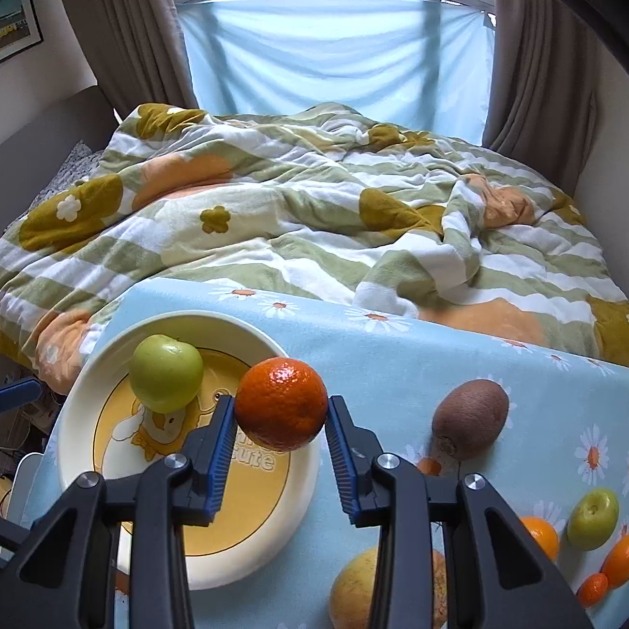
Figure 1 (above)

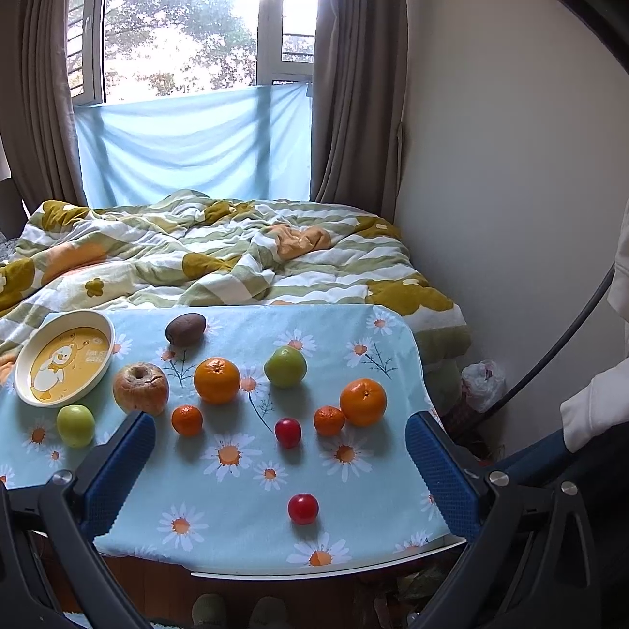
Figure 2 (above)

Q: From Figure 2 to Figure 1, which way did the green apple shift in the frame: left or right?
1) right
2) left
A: 2) left
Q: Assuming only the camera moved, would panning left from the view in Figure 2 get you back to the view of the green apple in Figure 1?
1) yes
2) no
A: 2) no
